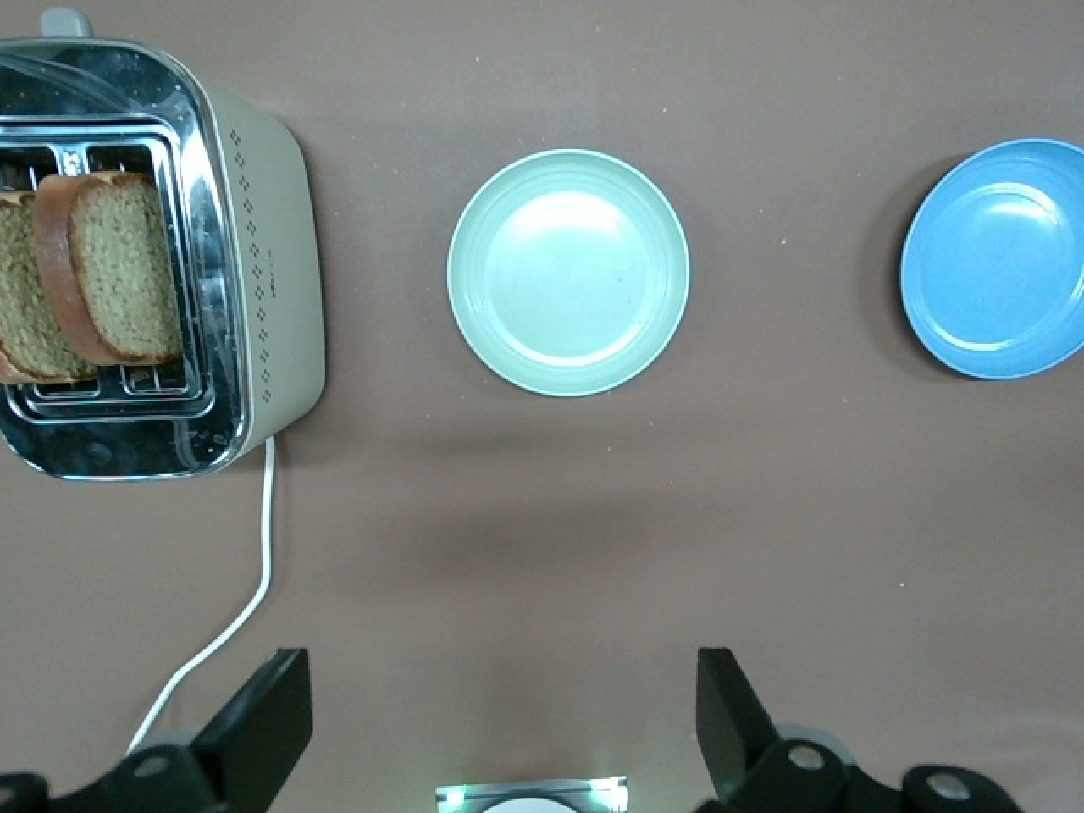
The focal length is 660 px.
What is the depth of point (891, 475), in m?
0.614
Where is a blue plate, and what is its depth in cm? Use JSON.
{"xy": [991, 278], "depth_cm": 56.7}
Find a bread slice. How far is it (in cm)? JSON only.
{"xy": [99, 232], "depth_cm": 34.6}
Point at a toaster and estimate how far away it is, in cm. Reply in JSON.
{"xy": [88, 102], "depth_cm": 35.2}
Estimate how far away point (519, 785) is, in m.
0.673
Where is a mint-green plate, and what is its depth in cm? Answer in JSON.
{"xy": [569, 253], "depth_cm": 55.3}
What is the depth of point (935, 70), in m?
0.537
